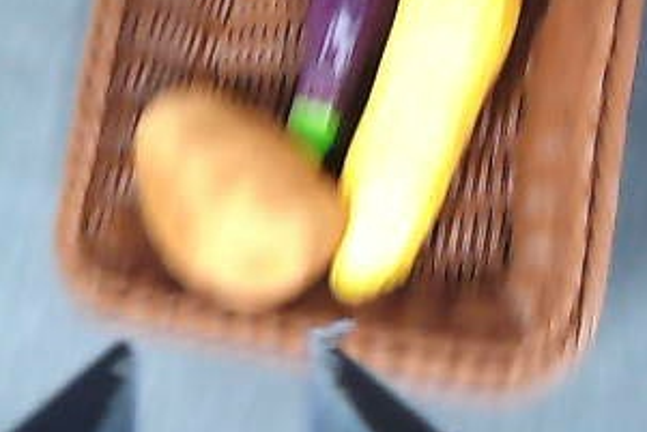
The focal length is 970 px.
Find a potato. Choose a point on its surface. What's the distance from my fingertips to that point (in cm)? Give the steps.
Where the fingertips would meet: pixel (237, 362), depth ≈ 13.4 cm
Potato: pixel (243, 211), depth ≈ 31.6 cm
Forward = object depth - fingertip depth = 31.6 - 13.4 = 18.2 cm
Right of the fingertips ≈ 0.2 cm
Down from the fingertips ≈ -1.4 cm
Distance = sqrt(forward^2 + right^2 + down^2) = sqrt(18.2^2 + 0.2^2 + (-1.4)^2) = 18.3 cm
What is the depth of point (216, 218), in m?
0.320
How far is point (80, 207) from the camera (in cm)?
35.9
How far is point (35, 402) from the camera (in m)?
0.422
